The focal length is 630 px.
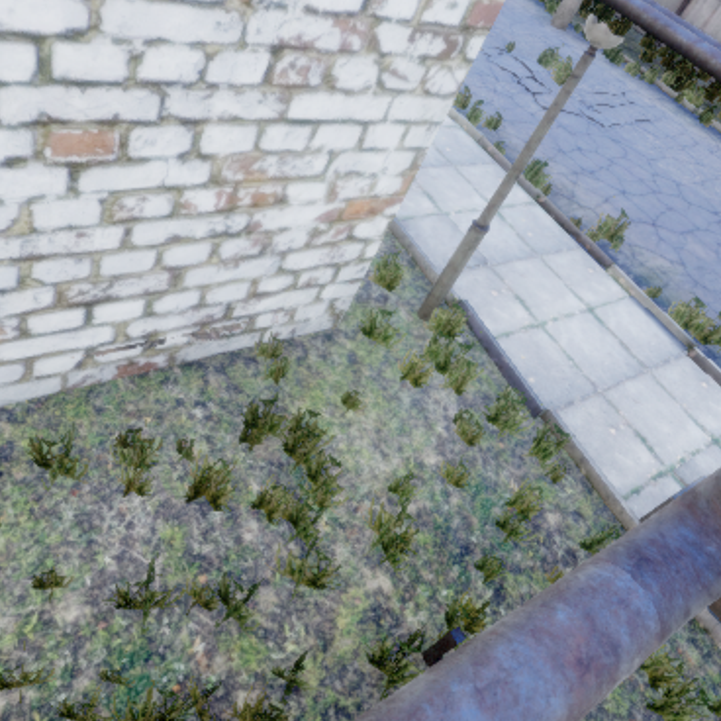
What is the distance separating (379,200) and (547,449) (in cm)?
284

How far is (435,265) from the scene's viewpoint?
7491 mm

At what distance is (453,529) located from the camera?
535 cm

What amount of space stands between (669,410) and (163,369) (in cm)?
558

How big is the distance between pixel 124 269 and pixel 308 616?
2638 millimetres

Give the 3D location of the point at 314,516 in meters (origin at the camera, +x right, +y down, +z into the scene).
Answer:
(-0.36, 1.14, 4.96)

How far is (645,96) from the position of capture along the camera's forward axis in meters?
15.1

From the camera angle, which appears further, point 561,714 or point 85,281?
point 85,281

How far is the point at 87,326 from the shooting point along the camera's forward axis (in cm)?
433

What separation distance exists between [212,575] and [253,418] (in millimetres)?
1323

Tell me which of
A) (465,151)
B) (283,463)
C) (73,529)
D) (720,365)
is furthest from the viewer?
(465,151)

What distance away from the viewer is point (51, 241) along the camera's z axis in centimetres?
358

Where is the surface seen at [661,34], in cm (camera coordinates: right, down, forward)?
(822, -896, 1631)

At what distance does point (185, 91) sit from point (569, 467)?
488 cm

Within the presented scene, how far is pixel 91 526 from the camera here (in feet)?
14.1

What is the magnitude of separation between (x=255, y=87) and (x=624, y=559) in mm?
3650

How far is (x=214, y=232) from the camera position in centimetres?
423

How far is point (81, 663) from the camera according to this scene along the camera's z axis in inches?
152

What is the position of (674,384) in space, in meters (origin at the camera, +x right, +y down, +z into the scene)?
(3.74, 0.23, 7.73)

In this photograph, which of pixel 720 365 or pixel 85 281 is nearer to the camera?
pixel 85 281

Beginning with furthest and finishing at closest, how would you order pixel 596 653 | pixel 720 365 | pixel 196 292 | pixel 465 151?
pixel 465 151, pixel 720 365, pixel 196 292, pixel 596 653

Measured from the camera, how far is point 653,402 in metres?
7.37

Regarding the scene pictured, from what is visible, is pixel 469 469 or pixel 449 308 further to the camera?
pixel 449 308
